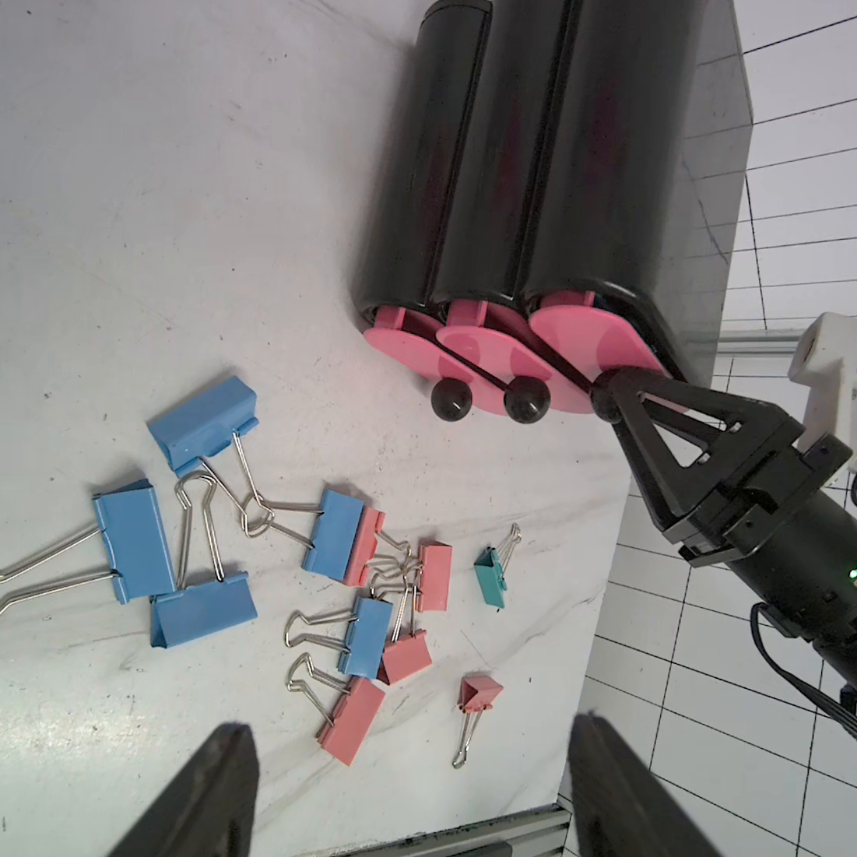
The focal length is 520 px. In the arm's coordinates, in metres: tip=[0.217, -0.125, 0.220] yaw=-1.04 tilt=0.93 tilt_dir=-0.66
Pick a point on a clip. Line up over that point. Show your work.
Clip: pixel (131, 526)
Spot straight below the gripper: (22, 517)
Offset right in the picture ~ 0.039 m
Offset up in the picture ~ -0.011 m
Picture right, in the arm's axes = (cos(yaw), sin(yaw)) = (cos(-1.04), sin(-1.04)) = (0.506, -0.862)
Picture up, in the arm's axes = (-sin(yaw), cos(yaw)) = (0.862, 0.506)
Move = offset right * picture right + offset up * picture up = 0.039 * (0.506, -0.862) + (-0.011) * (0.862, 0.506) = (0.010, -0.039) m
New position = tip + move = (0.217, -0.125) + (0.010, -0.039) = (0.227, -0.164) m
Length of the move = sqrt(0.010**2 + (-0.039)**2) = 0.040 m
Lined up before moving (within 0.02 m)? 0.040 >= 0.02, so no
